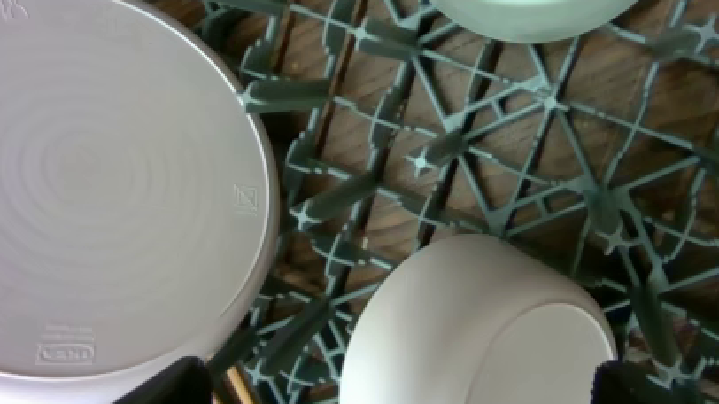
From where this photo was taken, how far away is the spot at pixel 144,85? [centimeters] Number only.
24.6
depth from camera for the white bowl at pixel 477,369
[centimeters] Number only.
19.1
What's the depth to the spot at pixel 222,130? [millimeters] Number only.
265
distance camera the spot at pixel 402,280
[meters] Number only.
0.222
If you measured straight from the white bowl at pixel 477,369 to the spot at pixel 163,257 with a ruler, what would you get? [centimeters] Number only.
12.8
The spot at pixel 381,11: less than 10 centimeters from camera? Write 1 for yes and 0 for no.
0
